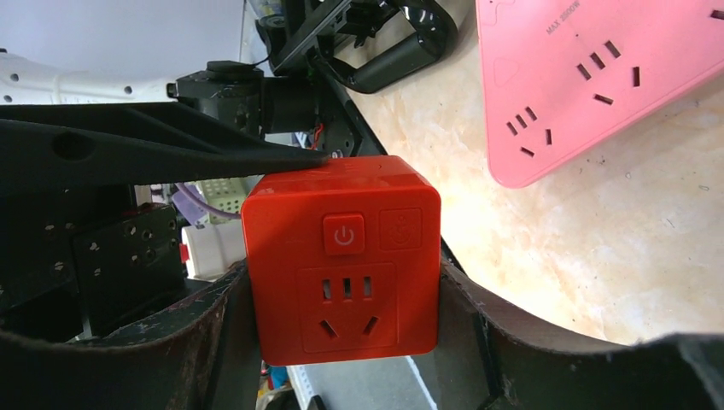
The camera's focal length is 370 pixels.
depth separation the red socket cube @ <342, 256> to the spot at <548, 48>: 2 inches
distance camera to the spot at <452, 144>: 11 inches
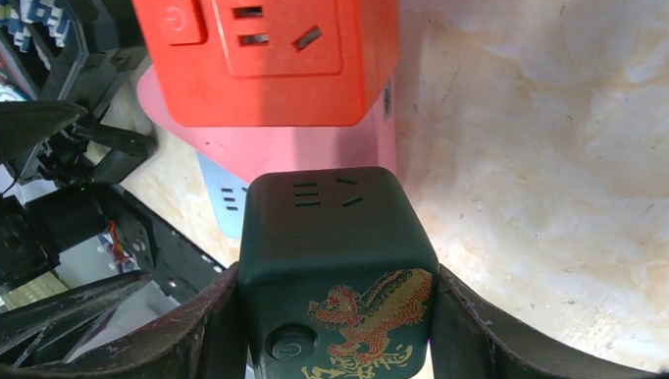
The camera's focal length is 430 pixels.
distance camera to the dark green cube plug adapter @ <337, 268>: 4 inches
